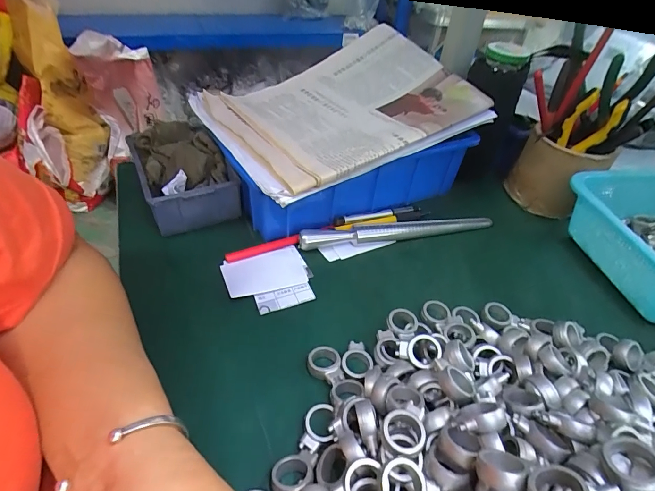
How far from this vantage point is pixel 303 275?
36.4 cm

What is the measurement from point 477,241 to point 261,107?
310 millimetres

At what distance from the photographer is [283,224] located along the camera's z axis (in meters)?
0.409

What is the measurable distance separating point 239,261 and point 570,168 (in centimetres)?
40.2

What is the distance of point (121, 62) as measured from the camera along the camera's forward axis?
146.3 cm

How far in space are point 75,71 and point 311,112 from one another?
4.641 feet

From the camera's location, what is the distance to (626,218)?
453 millimetres

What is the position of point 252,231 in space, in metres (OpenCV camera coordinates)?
(-0.084, -0.016, 0.409)

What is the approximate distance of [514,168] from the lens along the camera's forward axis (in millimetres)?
493

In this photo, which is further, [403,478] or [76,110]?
[76,110]

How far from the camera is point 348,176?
342 millimetres

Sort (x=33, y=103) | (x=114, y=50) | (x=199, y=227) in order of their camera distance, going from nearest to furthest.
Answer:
(x=199, y=227) < (x=33, y=103) < (x=114, y=50)

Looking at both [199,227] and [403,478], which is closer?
[403,478]

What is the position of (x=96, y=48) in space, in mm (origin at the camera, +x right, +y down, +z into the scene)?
(-1010, -861, 1591)

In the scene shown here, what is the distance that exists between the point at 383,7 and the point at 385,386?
64.37 inches

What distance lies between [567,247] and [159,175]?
0.490m

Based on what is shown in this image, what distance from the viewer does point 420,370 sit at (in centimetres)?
27.5

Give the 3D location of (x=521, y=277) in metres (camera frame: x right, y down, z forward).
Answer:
(0.227, 0.038, 0.424)

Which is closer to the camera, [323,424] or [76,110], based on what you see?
[323,424]

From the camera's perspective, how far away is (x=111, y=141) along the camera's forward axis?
5.485ft

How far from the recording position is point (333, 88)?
0.474 meters

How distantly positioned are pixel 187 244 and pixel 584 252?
0.464 m

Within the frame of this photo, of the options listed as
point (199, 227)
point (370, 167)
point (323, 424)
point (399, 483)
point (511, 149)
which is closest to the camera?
point (399, 483)
